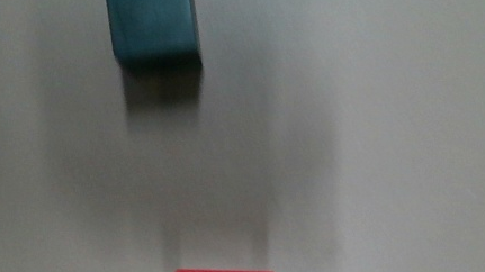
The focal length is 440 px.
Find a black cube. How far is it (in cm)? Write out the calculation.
Pixel: (152, 15)
Edge pixels: (109, 26), (195, 16)
Apparent span = √((195 - 109)² + (26 - 16)²) = 87 px
Actual span ≈ 3.4 cm
Depth = focal length · actual span / apparent span = 440 · 3.4 / 87 = 17.2 cm
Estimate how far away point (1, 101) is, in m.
0.212
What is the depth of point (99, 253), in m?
0.217
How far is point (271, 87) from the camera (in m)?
0.217
